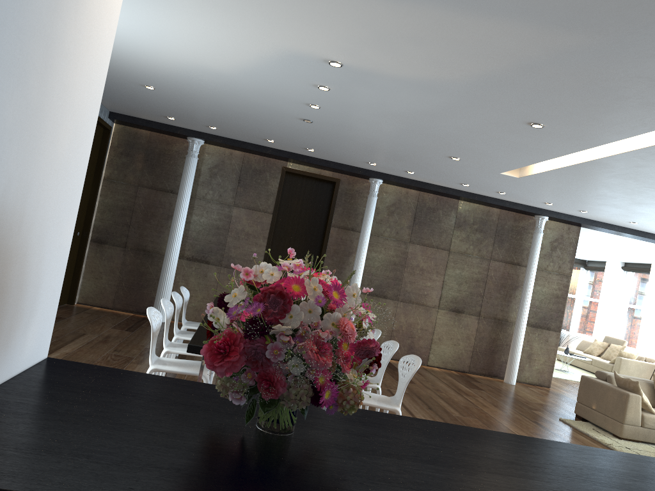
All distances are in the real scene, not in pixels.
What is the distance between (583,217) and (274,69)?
22.1 feet

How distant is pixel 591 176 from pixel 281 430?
5983 mm

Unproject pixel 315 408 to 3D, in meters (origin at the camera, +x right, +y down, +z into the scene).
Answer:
(-0.04, 0.58, 2.03)

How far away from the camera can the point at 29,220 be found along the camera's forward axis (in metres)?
1.59

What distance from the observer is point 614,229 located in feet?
31.7

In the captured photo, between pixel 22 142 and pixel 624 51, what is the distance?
3247 mm

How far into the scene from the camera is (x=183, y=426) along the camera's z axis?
1.57 meters

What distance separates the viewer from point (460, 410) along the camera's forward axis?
22.2 feet

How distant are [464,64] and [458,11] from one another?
2.55ft

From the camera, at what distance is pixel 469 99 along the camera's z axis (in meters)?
4.70

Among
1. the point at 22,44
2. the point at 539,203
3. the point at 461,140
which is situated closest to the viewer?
the point at 22,44

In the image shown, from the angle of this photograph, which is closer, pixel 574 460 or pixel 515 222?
pixel 574 460

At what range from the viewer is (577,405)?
777 centimetres

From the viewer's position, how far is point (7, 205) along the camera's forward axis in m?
1.43

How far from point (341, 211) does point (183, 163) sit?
267cm

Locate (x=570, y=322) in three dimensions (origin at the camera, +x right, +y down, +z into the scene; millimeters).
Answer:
(7581, 2401, 17668)

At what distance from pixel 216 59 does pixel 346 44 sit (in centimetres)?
148

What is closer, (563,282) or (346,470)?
(346,470)

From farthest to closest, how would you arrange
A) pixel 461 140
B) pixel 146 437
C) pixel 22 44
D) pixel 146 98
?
1. pixel 146 98
2. pixel 461 140
3. pixel 146 437
4. pixel 22 44

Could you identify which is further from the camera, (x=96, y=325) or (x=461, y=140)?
(x=96, y=325)

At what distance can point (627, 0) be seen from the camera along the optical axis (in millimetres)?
2776

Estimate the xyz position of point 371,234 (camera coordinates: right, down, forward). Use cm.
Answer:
(74, -19, 953)

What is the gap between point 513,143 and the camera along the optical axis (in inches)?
228
